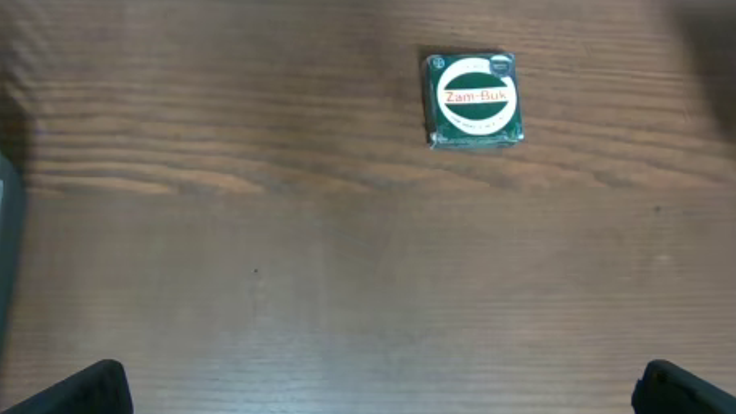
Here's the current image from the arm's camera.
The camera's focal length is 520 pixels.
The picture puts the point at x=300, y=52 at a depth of thirty-eight centimetres.
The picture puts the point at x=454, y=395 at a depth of thirty-five centimetres.
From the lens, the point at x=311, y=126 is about thirty-seven centimetres away.
